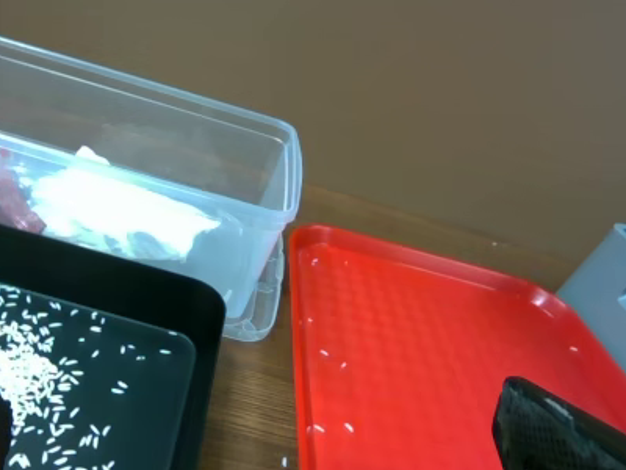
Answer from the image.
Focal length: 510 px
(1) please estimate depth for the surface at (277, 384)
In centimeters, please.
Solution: 33.9 cm.
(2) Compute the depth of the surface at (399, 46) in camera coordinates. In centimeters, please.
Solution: 56.8 cm.
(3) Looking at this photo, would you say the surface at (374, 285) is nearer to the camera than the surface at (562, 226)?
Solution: Yes.
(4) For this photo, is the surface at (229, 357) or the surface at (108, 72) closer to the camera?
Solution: The surface at (229, 357).
